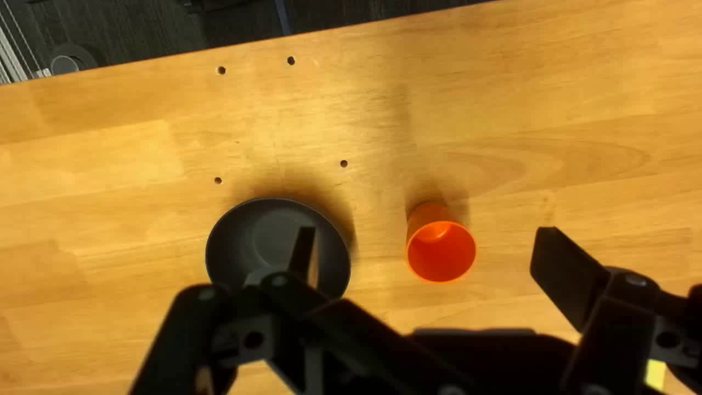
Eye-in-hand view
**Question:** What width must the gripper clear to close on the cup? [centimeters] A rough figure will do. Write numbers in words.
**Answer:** nine centimetres

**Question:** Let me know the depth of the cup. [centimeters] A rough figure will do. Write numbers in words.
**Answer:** fifty-two centimetres

